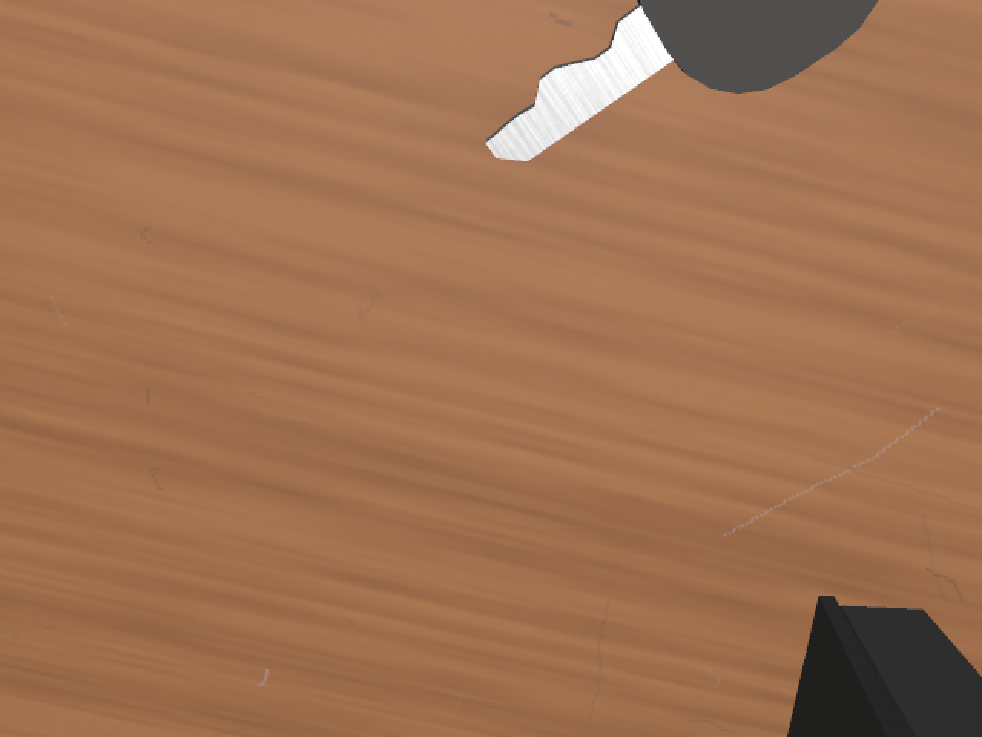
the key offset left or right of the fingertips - right: 0.034 meters
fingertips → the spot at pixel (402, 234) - 0.060 meters
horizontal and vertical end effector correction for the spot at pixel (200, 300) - left: 0.032 meters, then up: 0.013 meters
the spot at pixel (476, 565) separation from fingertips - 0.064 meters
